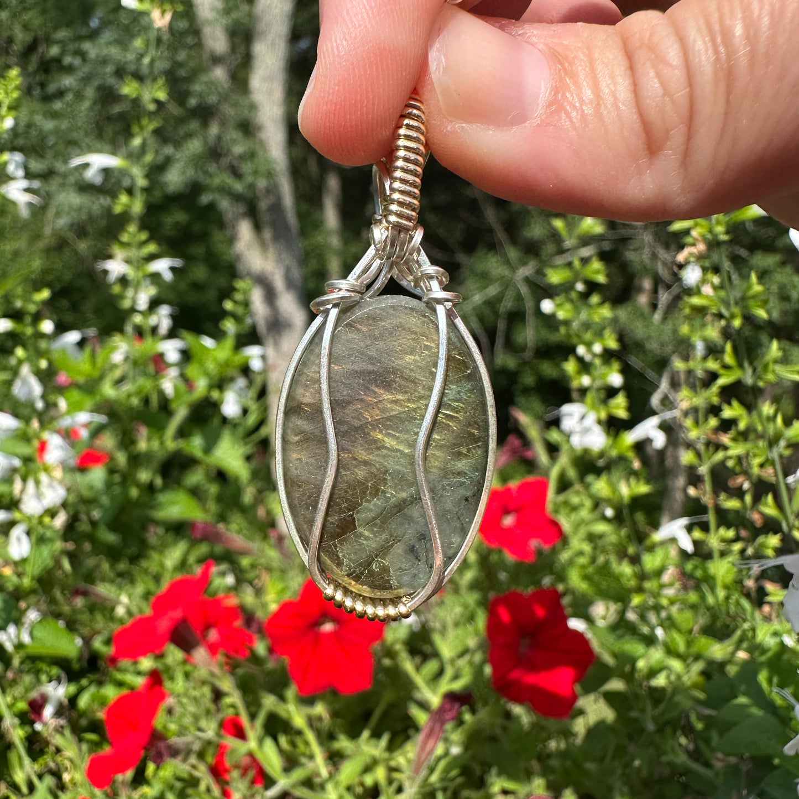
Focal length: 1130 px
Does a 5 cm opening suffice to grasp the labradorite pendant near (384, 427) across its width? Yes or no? Yes
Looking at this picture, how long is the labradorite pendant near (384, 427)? 5.2 cm
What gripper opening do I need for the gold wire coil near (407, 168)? 0.3 cm
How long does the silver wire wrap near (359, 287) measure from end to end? 5.2 cm
